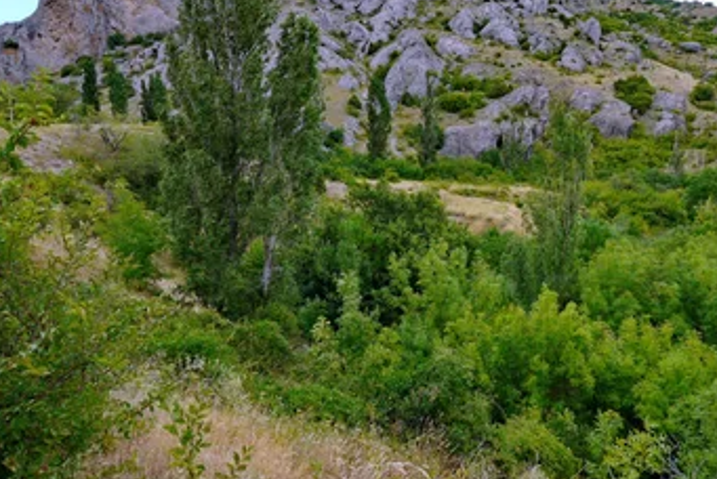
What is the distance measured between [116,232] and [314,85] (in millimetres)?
5935

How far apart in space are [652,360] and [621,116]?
134ft

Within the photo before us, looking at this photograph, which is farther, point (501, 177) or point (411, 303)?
point (501, 177)

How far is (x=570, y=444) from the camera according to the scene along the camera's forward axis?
224 inches

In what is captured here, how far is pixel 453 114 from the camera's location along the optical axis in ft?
147

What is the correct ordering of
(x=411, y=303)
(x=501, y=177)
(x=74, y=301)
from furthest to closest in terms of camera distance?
(x=501, y=177) > (x=411, y=303) > (x=74, y=301)

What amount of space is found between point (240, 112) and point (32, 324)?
27.6 ft

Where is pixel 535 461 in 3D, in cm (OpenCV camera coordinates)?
(167, 206, 495)

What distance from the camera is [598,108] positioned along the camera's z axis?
42494 mm

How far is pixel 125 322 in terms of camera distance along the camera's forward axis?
229 centimetres

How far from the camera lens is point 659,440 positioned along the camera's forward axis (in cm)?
498

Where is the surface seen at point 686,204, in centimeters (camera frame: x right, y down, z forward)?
(1360, -145, 2051)

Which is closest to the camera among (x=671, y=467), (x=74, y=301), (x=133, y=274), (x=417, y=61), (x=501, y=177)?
(x=74, y=301)

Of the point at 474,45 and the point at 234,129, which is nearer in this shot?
the point at 234,129

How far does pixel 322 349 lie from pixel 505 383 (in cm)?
258

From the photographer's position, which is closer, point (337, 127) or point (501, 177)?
point (501, 177)

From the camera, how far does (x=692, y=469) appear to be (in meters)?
4.65

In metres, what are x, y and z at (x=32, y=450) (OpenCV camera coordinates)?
(-1.18, 0.77, 2.16)

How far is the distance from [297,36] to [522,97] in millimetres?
37694

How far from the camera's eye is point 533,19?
58.7 metres

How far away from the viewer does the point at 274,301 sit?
36.6 ft

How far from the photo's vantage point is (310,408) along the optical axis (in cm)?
551

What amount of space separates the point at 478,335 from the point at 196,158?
608cm
